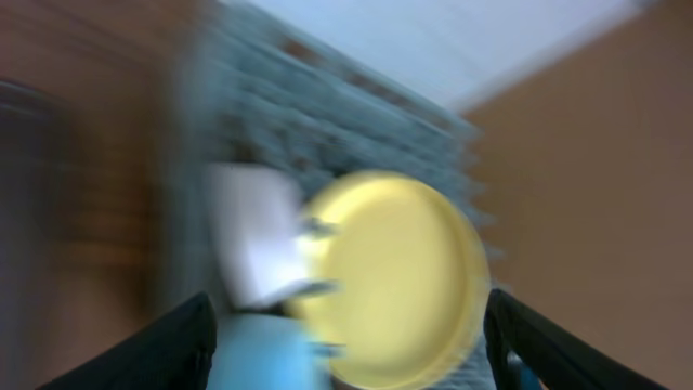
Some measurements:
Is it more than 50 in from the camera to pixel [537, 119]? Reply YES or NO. NO.
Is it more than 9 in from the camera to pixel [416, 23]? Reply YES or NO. YES.
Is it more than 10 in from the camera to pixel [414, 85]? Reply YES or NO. YES.
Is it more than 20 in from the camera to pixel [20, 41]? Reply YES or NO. NO.
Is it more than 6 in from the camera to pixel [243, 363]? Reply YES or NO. YES.
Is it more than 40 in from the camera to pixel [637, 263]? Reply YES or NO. NO.
